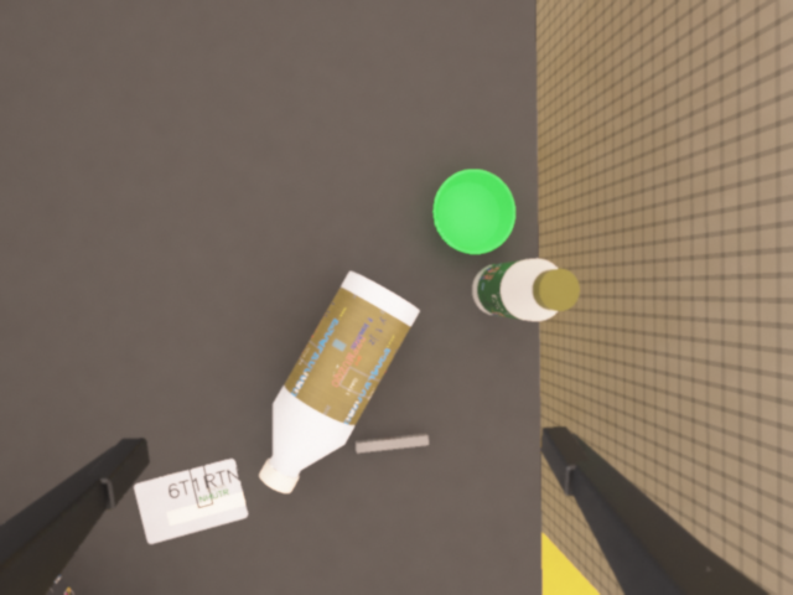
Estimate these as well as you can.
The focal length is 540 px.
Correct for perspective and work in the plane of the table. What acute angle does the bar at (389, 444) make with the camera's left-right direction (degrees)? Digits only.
4
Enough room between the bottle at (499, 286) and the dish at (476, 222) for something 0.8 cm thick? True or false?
true
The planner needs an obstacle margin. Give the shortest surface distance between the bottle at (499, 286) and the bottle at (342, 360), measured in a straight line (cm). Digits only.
6.0
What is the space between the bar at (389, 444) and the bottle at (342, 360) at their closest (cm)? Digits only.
2.1
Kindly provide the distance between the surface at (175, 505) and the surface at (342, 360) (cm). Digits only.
20.5
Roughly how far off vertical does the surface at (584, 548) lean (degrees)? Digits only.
0
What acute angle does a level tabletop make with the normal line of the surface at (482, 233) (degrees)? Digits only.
89
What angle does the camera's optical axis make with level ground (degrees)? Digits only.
82
